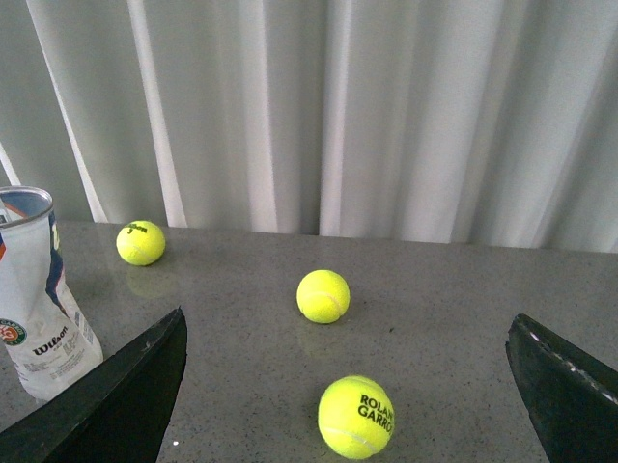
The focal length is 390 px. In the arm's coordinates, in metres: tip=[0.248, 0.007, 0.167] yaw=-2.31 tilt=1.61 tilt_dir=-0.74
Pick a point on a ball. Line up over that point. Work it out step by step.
Ball: pixel (354, 412)
Where the gripper would land: below the image
Error right in the image ≈ 0.026 m
Error up in the image ≈ 0.136 m
Image right, in the arm's axes = (cos(yaw), sin(yaw)) = (cos(-2.31), sin(-2.31)) = (-0.674, -0.739)
Image up, in the arm's axes = (-sin(yaw), cos(yaw)) = (0.739, -0.674)
Move = error right · image right + error up · image up = 0.026 · (-0.674, -0.739) + 0.136 · (0.739, -0.674) = (0.083, -0.111) m
Target = tip + move = (0.248, 0.007) + (0.083, -0.111) = (0.331, -0.104) m
Distance to move = √(0.083² + (-0.111)²) = 0.139 m
Lined up before the move (within 0.02 m)? 0.139 ≥ 0.02, so no
